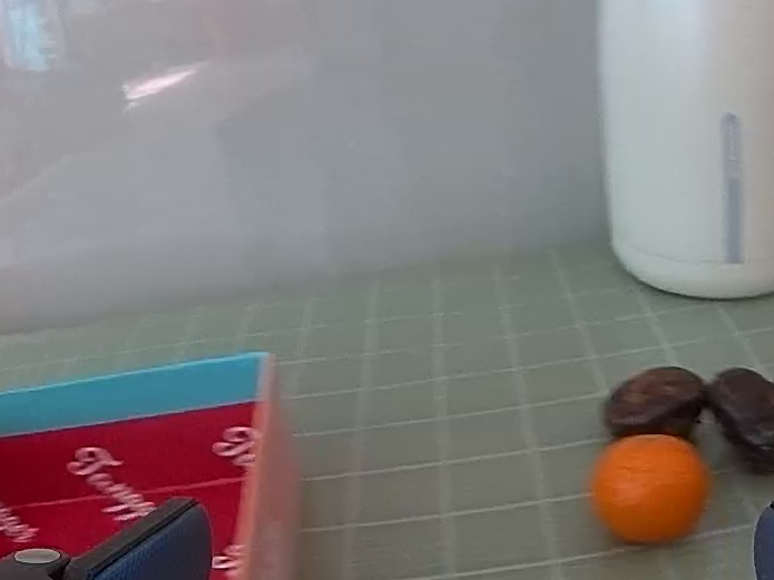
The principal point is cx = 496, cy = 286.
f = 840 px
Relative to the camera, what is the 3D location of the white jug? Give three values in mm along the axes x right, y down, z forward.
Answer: (112, -100, 379)
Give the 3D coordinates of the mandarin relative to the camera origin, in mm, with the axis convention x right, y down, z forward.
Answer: (52, 58, 259)
